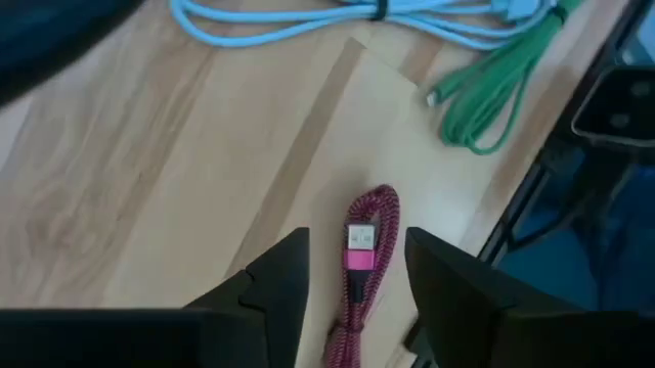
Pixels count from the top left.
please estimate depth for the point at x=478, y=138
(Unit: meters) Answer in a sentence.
From the viewpoint of this photo, the point at x=478, y=138 is 0.185 meters away.

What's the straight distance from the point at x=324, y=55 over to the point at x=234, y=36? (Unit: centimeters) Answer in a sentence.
The direct distance between the point at x=324, y=55 and the point at x=234, y=36 works out to 3.9 centimeters.

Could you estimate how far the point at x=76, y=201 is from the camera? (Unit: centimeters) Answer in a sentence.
The distance from the camera to the point at x=76, y=201 is 13.3 centimeters.

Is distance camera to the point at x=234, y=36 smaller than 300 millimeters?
yes

